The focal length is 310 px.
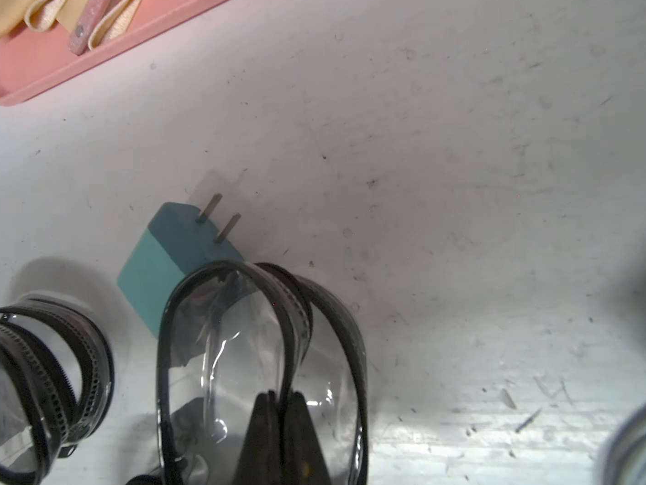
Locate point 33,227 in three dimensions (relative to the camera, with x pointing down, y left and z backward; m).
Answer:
(-0.009, 0.190, -0.175)

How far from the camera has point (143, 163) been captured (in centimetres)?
15.7

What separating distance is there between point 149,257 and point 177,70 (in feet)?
0.314

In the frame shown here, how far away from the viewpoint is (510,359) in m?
0.123

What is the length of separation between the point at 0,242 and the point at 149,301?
160mm

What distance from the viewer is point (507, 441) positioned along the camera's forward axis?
12.3 cm

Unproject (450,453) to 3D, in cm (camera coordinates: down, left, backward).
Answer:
(7.4, -4.6, -12.6)

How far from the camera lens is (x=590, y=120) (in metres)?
0.118

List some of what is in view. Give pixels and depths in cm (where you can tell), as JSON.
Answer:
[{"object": "pink tray", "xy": [54, 60], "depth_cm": 16.5}, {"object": "teal cube adapter", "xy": [163, 258], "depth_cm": 12.2}, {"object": "oval case", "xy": [219, 344]}, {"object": "scuffed white table", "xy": [457, 154], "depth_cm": 12.6}]

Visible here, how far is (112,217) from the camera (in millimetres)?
161

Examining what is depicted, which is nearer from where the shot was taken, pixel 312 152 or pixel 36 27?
pixel 312 152

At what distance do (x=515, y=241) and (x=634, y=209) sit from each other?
3.4cm

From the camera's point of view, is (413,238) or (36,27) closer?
(413,238)

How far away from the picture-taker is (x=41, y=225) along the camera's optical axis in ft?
0.568

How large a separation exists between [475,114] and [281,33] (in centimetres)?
9.0

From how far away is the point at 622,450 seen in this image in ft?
0.381

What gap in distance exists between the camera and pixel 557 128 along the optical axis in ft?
0.392
